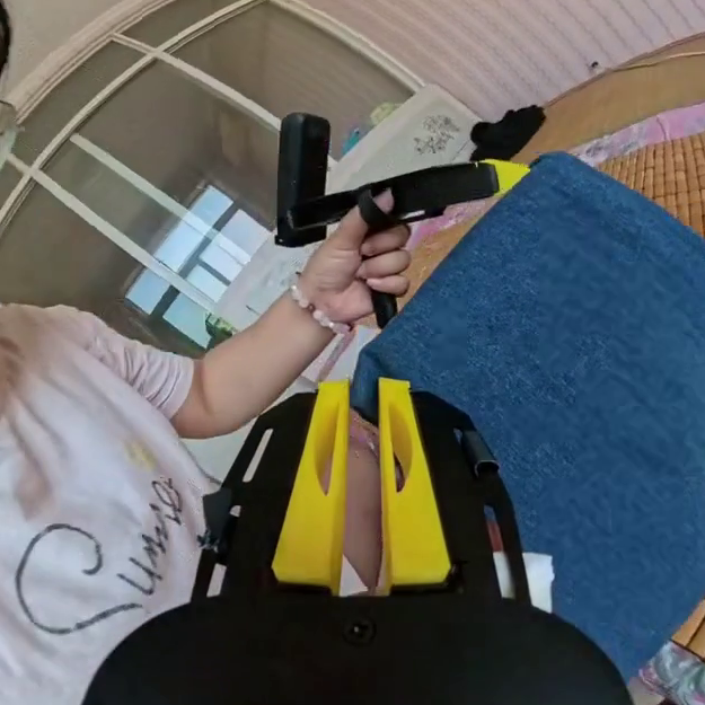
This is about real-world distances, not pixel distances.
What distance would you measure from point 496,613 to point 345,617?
0.027 metres

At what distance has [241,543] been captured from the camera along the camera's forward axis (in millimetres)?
60

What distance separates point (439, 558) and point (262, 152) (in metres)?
1.818

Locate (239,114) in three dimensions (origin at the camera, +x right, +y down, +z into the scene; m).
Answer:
(-0.601, -1.279, 1.377)

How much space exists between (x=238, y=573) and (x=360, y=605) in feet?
0.089

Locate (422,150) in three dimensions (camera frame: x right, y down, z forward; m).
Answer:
(0.360, -1.076, 1.480)

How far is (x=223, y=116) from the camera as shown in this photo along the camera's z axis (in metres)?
1.363

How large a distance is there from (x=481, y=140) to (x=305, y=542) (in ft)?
6.348

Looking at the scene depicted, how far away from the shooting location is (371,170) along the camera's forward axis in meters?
1.427

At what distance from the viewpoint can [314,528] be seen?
64mm

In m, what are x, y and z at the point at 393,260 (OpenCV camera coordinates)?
(0.034, -0.079, 0.264)

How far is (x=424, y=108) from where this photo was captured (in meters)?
1.479

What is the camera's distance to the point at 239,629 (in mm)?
39

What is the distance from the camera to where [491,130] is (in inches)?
51.64

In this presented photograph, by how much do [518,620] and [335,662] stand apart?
3.2cm

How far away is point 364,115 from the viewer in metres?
1.608

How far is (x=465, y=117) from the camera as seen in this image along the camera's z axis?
1.520m
